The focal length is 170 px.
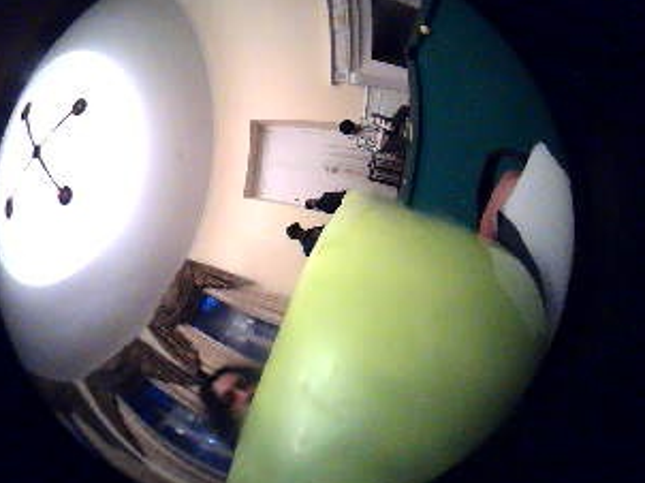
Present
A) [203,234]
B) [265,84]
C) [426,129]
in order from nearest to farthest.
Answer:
1. [426,129]
2. [265,84]
3. [203,234]

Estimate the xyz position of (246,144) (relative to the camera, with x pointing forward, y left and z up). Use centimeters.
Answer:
(241.2, 128.5, 173.1)

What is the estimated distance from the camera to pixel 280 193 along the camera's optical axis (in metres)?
2.95

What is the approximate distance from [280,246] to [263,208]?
76.3cm

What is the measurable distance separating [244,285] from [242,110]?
10.173 feet

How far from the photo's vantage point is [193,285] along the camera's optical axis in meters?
2.37

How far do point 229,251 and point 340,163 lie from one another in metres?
2.56

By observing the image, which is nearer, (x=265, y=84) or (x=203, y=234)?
(x=265, y=84)

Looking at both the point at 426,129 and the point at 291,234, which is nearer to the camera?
the point at 426,129

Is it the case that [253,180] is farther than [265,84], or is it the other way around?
[253,180]

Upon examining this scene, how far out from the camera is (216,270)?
2.52 meters

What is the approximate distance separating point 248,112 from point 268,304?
3.24m

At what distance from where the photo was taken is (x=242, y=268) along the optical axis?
2.70 meters

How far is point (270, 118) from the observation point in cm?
221.3

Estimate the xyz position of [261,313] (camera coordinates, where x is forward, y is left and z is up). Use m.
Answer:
(2.192, 0.841, -1.060)

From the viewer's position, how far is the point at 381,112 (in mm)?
2012

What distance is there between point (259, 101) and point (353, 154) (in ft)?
6.10

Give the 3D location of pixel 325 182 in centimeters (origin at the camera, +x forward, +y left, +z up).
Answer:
(285.4, -7.9, 104.2)

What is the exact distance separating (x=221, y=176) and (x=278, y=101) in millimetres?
1754

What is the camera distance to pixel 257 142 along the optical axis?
260.1cm

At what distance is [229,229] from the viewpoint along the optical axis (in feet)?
9.08

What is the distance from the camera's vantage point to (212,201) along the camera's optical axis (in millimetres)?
2745

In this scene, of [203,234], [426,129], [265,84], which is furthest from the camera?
[203,234]
